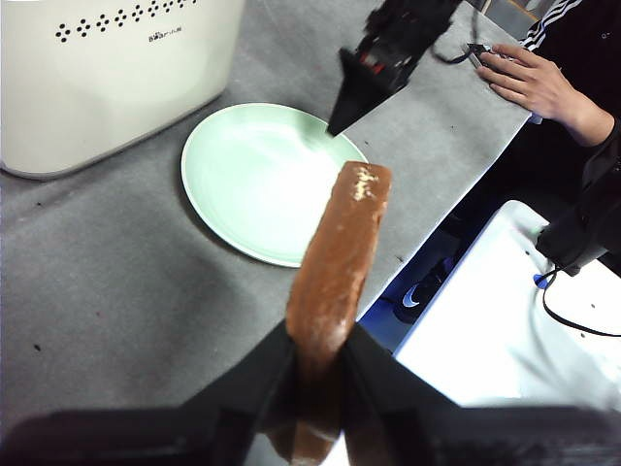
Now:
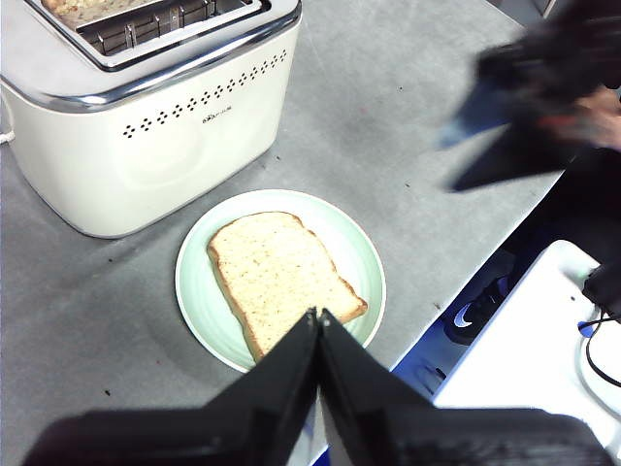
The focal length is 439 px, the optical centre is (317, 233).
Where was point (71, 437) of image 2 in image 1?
on the gripper
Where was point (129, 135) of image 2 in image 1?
[63, 38]
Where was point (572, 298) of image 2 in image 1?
[527, 252]
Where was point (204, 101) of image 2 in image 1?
[151, 12]
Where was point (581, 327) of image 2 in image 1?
[538, 281]
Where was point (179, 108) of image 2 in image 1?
[122, 14]
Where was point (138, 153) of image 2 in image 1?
[73, 66]
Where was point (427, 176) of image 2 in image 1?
[385, 134]
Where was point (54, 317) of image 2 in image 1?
out of view
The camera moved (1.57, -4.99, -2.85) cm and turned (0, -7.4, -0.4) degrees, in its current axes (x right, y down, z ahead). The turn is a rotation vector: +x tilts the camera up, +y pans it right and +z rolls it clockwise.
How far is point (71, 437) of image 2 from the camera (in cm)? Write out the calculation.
Same point in image 1: it moves with the camera, so can't triangulate
Estimated depth ≈ 5.3 cm
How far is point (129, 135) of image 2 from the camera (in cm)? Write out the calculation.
Same point in image 1: (63, 38)
Lens distortion: small
With the camera's turn undone = (63, 38) rotated by (0, 7.4, 0.4) degrees = (135, 49)
Shift in y = 49 - 135 = -86 px
Pixels from centre = 49 - 233 = -184 px
Depth = (focal length * move down - pixels from centre * move ahead) / shift = (439 * (-4.99) - (-184) * (-2.85)) / (-86) = (-2190.61 - 524.4) / (-86) = -2715.01 / (-86) = 31.6 cm
